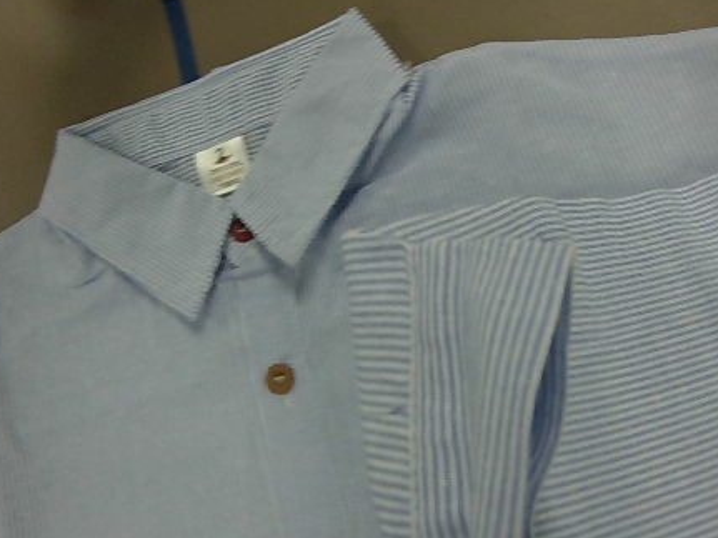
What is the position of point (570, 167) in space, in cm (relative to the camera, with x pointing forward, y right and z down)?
(31.2, 8.7, -4.2)

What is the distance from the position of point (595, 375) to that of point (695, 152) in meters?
0.097

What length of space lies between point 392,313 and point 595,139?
0.514 feet

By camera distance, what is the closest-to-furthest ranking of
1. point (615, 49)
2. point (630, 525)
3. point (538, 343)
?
1. point (538, 343)
2. point (630, 525)
3. point (615, 49)

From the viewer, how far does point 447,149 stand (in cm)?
33.3

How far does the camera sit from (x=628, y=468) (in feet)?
0.937

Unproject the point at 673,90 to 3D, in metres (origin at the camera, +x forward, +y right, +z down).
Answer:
(0.307, 0.130, -0.073)

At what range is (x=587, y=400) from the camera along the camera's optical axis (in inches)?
11.65

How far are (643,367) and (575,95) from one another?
11.5cm

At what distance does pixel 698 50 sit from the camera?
306mm

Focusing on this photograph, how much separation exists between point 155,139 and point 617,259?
225 millimetres

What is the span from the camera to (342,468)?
1.063 feet

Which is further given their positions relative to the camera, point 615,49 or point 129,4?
point 129,4

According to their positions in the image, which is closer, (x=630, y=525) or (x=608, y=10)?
(x=630, y=525)

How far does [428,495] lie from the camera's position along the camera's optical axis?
16.6cm

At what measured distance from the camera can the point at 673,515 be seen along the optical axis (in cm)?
27.7

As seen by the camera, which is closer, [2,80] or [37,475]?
[37,475]

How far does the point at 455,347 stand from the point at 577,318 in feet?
0.470

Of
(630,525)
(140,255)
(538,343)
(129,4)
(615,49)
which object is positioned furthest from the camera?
(129,4)

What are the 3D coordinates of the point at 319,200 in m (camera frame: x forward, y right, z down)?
(0.337, -0.017, -0.030)

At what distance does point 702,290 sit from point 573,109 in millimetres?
90

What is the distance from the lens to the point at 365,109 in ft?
1.105

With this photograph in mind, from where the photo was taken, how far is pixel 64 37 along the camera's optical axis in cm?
41.3
